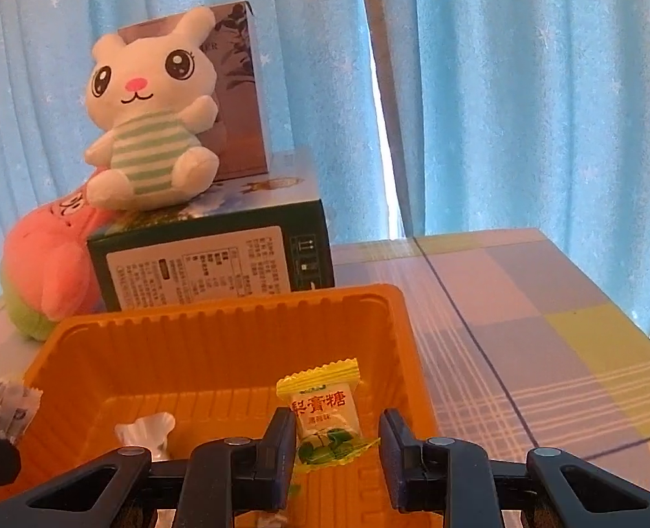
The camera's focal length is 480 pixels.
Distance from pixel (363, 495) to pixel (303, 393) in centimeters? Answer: Roughly 15 centimetres.
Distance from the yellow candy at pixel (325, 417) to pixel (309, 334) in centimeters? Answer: Roughly 20 centimetres.
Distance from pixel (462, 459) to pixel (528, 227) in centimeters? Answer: Roughly 65 centimetres.
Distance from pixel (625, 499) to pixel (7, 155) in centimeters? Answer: Roughly 109 centimetres.
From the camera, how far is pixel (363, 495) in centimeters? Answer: Roughly 26 centimetres.
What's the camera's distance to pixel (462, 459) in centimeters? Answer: Roughly 8 centimetres.
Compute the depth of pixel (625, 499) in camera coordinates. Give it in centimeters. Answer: Roughly 6 centimetres.
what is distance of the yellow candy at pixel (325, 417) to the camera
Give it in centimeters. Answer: Roughly 14 centimetres.
